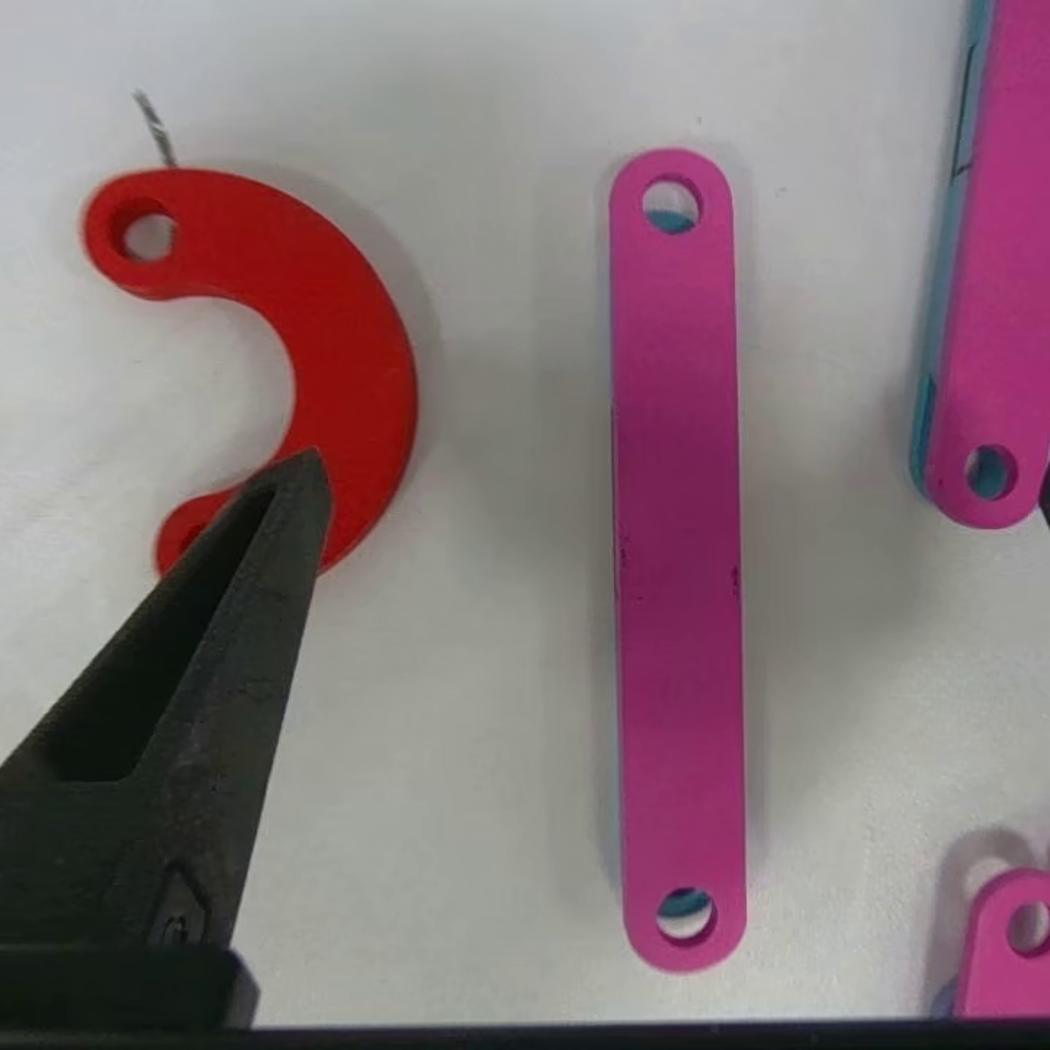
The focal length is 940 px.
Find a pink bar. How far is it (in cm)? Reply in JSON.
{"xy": [678, 554], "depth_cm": 14.8}
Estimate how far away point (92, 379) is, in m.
0.149
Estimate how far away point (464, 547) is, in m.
0.156
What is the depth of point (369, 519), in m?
0.147
